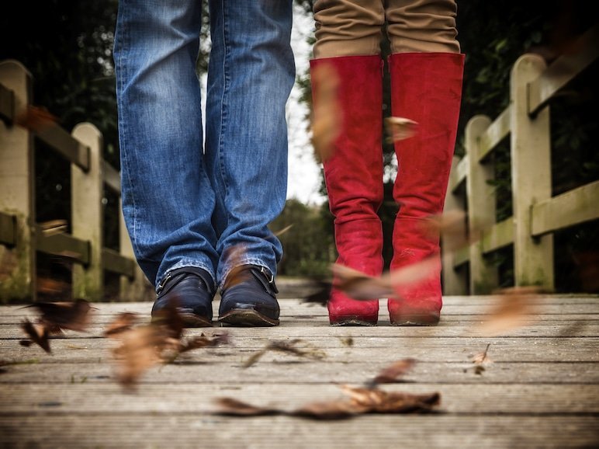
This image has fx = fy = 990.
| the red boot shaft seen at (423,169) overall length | 0.4 m |
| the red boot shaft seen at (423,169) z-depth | 1.5 m |
